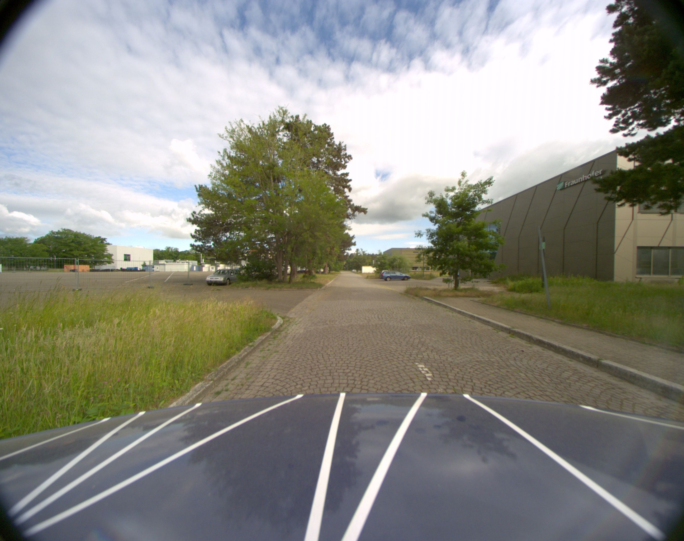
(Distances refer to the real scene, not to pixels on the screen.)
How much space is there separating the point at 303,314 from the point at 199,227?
19.5m

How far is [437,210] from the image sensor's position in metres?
16.3

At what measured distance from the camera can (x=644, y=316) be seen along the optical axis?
6248 mm

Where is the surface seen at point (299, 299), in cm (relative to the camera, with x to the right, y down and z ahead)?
(-242, 145, 1321)

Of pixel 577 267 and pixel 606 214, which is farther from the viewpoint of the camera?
pixel 577 267

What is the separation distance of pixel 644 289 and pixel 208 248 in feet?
107

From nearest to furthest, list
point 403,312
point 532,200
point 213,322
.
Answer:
1. point 213,322
2. point 403,312
3. point 532,200

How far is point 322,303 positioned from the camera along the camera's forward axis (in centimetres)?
1183

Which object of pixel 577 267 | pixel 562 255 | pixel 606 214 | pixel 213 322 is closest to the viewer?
pixel 213 322

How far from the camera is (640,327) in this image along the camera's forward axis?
17.9ft

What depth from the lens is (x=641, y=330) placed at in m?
5.43

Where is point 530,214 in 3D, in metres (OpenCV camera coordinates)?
(19.50, -6.11, 25.06)

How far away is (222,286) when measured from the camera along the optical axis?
68.8 ft

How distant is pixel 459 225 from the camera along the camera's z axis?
1612 centimetres

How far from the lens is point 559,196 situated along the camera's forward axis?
21.6m

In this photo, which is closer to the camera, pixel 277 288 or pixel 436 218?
pixel 436 218

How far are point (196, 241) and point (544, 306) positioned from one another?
28905mm

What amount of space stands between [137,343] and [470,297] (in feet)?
44.5

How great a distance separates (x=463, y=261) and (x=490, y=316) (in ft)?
26.0

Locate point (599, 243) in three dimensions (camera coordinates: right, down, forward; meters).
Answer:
(19.41, -2.22, 18.16)

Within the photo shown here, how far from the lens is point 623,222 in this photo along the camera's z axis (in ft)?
56.0

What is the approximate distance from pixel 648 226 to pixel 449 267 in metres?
15.6
